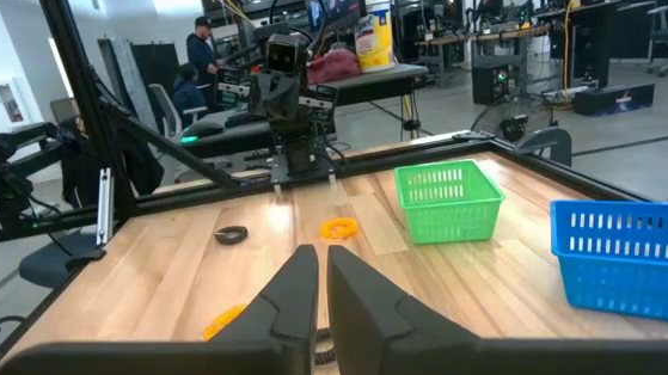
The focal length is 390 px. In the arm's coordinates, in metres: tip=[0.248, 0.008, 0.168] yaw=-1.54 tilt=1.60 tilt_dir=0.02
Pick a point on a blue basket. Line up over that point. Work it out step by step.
Blue basket: pixel (612, 235)
Where the gripper would land: below the picture
Gap right in the picture ≈ 0.284 m
Gap up in the picture ≈ 0.240 m
Picture right, in the arm's axes = (cos(yaw), sin(yaw)) = (cos(-1.54), sin(-1.54)) = (0.031, -1.000)
Picture up, in the arm's axes = (-sin(yaw), cos(yaw)) = (1.000, 0.031)
Move = gap right × picture right + gap up × picture up = 0.284 × (0.031, -1.000) + 0.240 × (1.000, 0.031) = (0.249, -0.277) m
Target = tip + move = (0.248, 0.008) + (0.249, -0.277) = (0.497, -0.269) m
Distance to move = √(0.249² + (-0.277)²) = 0.372 m
Already lined up (within 0.02 m)? 0.372 ≥ 0.02, so no
